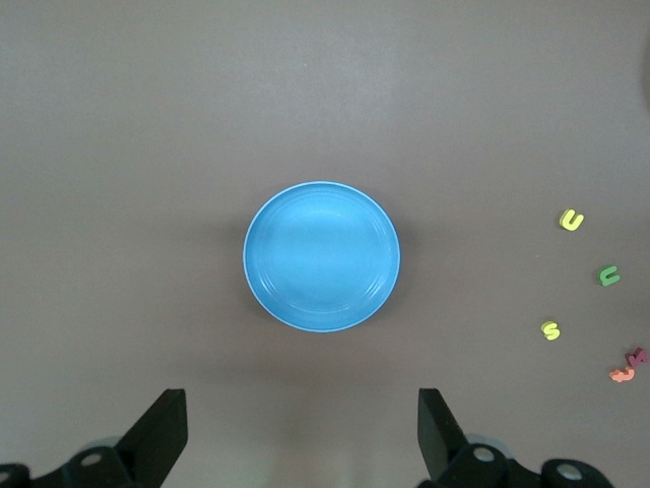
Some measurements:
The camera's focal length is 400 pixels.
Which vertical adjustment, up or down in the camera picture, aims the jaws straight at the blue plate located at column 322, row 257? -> Up.
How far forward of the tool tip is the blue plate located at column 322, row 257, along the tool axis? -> 0.35 m.
